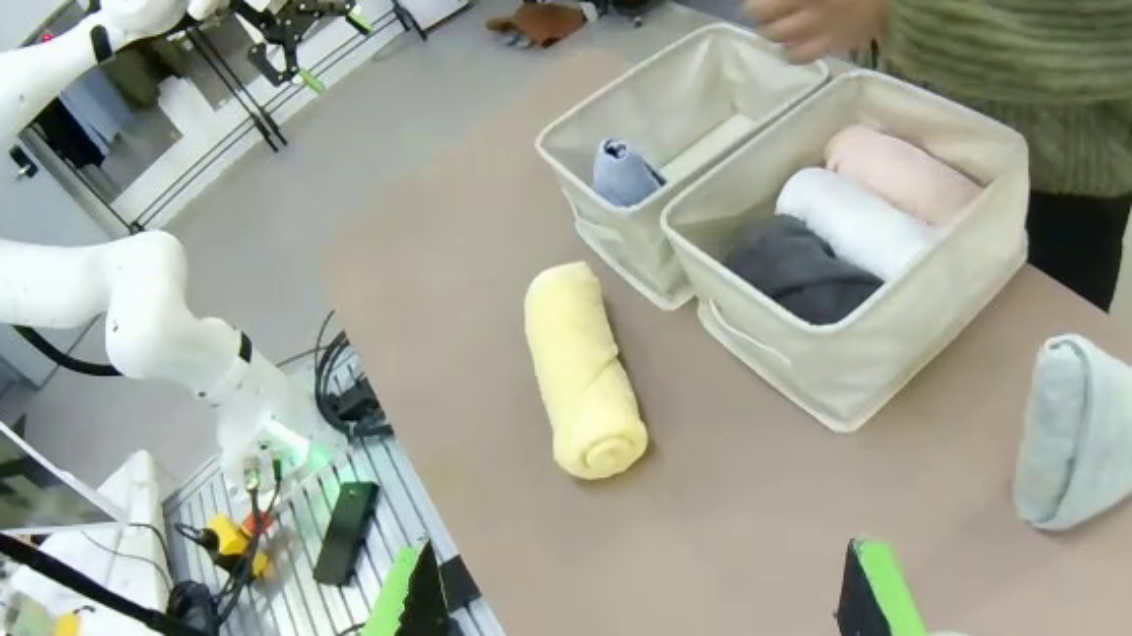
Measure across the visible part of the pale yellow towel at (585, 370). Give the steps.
Physical size ~ 7.8 cm
Endpoints: (539, 385), (619, 360)
Size in the image = sqrt((619 - 539)**2 + (385 - 360)**2) = 84 px
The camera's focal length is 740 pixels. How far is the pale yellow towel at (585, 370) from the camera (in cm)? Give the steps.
Distance from the camera = focal length * physical size / size in the image = 740 * 7.8 / 84 = 68.7 cm
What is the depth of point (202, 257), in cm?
328.1
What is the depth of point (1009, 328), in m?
0.615
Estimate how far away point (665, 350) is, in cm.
74.5
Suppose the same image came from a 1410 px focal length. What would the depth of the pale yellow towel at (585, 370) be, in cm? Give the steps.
Distance from the camera = focal length * physical size / size in the image = 1410 * 7.8 / 84 = 130.9 cm
